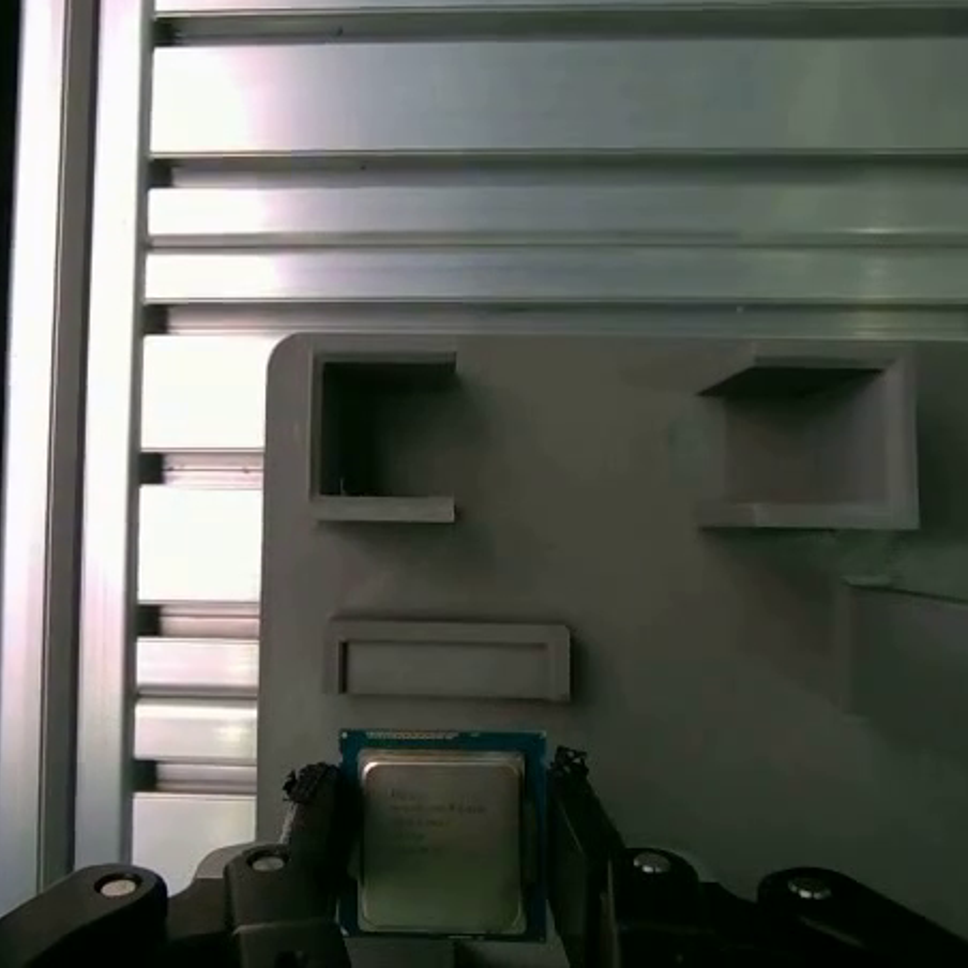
Please estimate how far the rectangular moulding @ (446, 662) lies from the cpu @ (442, 842).
[A] 0.086 m [B] 0.133 m [C] 0.056 m
C
How wide is the rectangular moulding, so I know how far to open the claw?
[A] 0.019 m [B] 0.033 m
A
The rectangular moulding length?
[A] 0.056 m [B] 0.114 m
A
Which is further off, the cpu or the rectangular moulding?
[A] the cpu [B] the rectangular moulding
B
